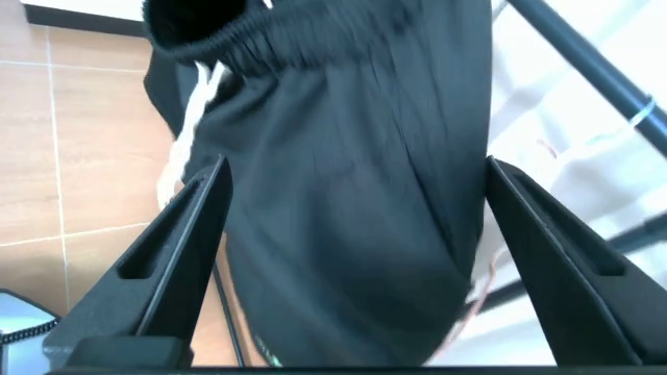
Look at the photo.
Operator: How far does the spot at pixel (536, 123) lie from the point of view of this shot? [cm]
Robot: Roughly 59.7 cm.
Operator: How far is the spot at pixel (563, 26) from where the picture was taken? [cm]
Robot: Roughly 32.0 cm.
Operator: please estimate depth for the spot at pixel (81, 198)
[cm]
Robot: Roughly 114.9 cm.
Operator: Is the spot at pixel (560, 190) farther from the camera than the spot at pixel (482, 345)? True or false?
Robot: False.
